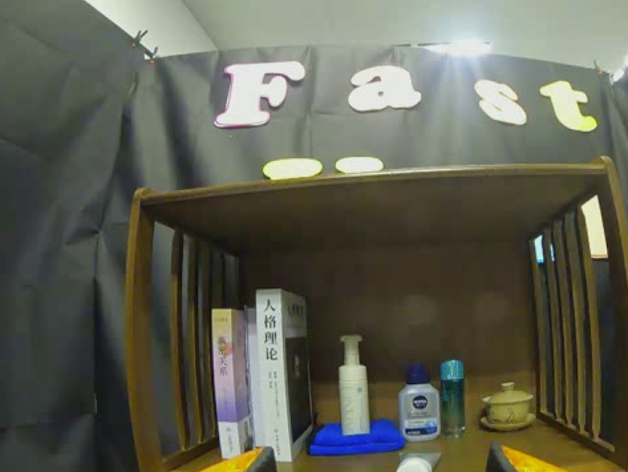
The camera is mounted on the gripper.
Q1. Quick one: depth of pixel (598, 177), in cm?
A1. From where the picture was taken, pixel (598, 177) is about 41.9 centimetres away.

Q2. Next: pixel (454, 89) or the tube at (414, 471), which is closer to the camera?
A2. Of pixel (454, 89) and the tube at (414, 471), the shallower in depth is the tube at (414, 471).

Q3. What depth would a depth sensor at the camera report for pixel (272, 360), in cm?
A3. The estimated depth of pixel (272, 360) from the camera is 55.3 centimetres.

